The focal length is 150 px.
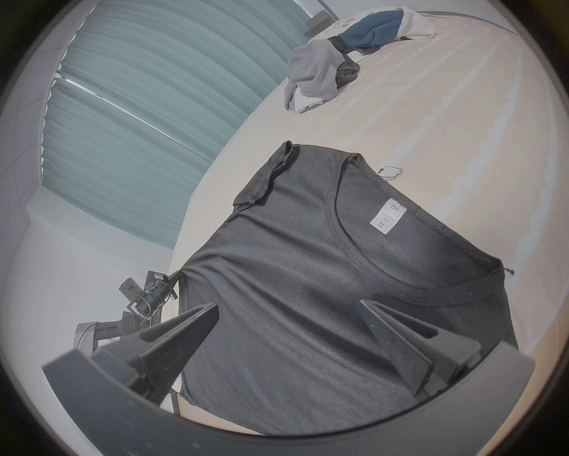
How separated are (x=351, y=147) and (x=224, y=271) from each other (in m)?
0.29

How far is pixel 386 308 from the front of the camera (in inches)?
2.75

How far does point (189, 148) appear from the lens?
124.0 cm

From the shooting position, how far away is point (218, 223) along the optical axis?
1.346 ft

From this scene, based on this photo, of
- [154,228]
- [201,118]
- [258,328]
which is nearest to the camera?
[258,328]

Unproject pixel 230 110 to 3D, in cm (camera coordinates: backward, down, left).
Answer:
(-110.7, -104.3, 47.1)

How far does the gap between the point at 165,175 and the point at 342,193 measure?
185.1 centimetres

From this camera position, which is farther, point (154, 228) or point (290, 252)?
point (154, 228)

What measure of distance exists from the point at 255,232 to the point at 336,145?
18.6 cm

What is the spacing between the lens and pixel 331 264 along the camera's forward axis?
14.1 centimetres

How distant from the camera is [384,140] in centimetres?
15.0

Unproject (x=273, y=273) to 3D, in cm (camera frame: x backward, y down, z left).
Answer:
(-18.5, 5.6, 1.2)

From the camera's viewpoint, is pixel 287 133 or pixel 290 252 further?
pixel 287 133

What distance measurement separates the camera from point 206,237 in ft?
1.46

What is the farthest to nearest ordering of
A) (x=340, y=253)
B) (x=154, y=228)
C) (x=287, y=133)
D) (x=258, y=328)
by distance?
(x=154, y=228) > (x=287, y=133) > (x=258, y=328) > (x=340, y=253)

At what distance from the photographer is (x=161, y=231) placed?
1846 millimetres

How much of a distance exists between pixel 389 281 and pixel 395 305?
19 mm

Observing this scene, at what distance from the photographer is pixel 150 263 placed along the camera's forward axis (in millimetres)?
1764

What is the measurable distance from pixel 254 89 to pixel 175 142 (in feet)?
2.88

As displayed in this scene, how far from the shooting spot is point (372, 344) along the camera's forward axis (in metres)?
0.09

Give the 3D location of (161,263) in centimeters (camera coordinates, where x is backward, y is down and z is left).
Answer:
(-189.8, 52.9, 183.9)

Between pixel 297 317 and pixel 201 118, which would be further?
pixel 201 118

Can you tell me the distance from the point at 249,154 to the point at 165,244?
7.880 ft
